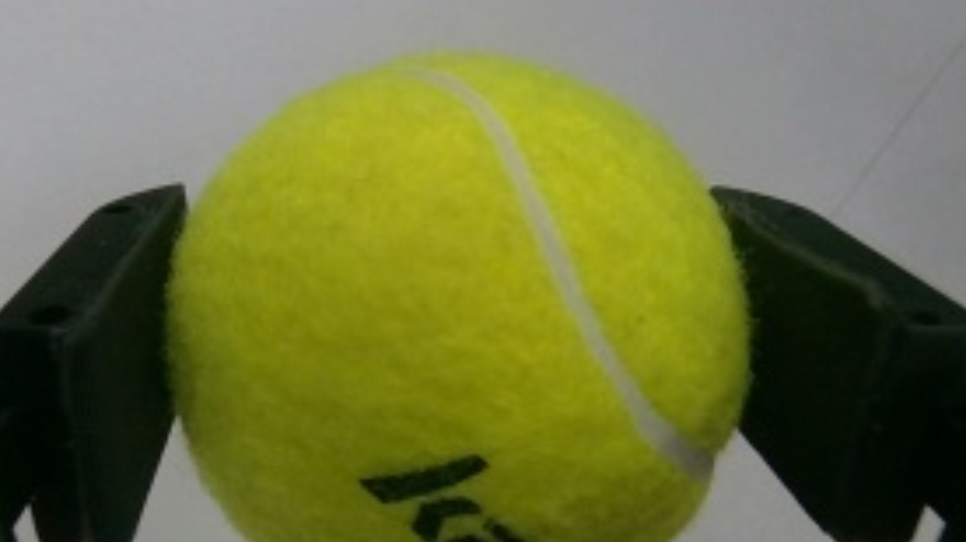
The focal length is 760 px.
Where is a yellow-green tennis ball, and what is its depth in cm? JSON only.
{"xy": [460, 295], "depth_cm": 7.3}
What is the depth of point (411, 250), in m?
0.07
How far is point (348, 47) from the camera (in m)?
0.27
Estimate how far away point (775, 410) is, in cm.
9.5
